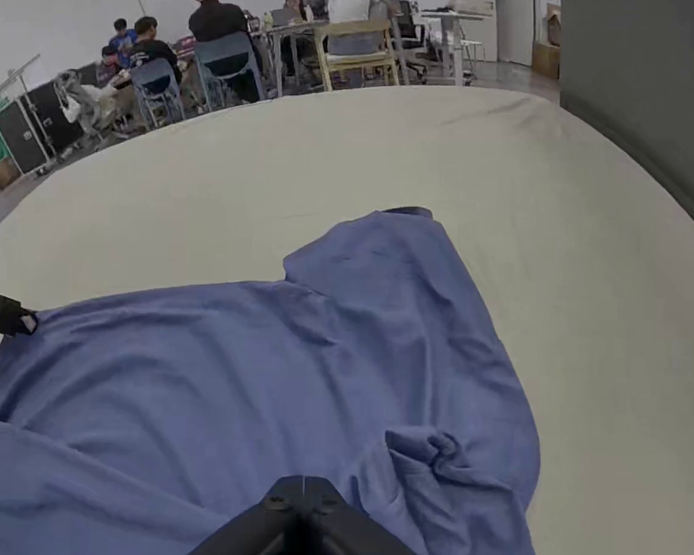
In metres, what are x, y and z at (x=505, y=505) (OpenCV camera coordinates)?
(0.110, 0.141, 0.177)

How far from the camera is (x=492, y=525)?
0.170 m

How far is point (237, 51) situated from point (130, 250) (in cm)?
264.6

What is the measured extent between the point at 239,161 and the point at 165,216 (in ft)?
0.665

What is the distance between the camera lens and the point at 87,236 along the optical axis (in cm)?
54.5

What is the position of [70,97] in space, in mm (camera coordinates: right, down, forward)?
(-2748, -2087, 2545)

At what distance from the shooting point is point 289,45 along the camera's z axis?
126.94 inches

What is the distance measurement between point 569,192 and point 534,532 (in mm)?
485

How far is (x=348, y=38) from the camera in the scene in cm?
220.6

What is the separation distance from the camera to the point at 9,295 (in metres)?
0.453

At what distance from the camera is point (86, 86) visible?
2.591 m

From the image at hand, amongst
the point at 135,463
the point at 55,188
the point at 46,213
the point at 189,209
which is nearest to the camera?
the point at 135,463

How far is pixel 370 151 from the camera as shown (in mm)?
612

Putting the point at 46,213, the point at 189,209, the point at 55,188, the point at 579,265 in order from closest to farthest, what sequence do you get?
1. the point at 579,265
2. the point at 189,209
3. the point at 46,213
4. the point at 55,188

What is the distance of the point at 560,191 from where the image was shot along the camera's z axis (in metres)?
0.475

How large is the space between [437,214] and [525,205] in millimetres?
135

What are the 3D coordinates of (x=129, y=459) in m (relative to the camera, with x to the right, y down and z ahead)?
(-0.174, 0.141, 0.210)

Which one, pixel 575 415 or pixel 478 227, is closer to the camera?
pixel 575 415

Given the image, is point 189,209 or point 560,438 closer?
point 560,438

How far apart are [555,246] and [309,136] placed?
533 mm

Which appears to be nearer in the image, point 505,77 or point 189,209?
point 189,209

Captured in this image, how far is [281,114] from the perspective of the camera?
35.33 inches

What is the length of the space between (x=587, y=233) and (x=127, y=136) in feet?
14.221
